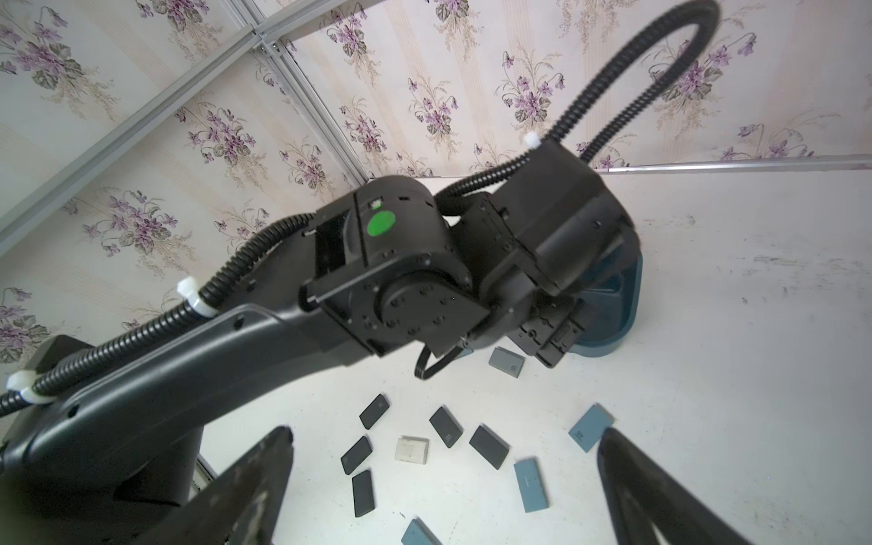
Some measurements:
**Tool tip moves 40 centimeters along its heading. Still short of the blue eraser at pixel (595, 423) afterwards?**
Nope.

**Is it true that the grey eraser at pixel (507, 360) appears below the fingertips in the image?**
Nope.

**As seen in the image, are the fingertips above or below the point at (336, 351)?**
Below.

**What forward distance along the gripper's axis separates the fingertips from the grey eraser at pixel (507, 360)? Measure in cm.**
About 27.2 centimeters.

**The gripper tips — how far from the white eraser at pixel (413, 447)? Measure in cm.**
About 37.0 centimeters.

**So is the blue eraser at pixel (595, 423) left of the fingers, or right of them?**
Right.

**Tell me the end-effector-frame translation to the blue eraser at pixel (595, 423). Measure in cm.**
Right by 17.8 centimeters / down by 21.5 centimeters / forward by 18.1 centimeters.

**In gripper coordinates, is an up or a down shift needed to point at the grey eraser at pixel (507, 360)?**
Down.

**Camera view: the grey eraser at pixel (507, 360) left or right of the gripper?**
Right.

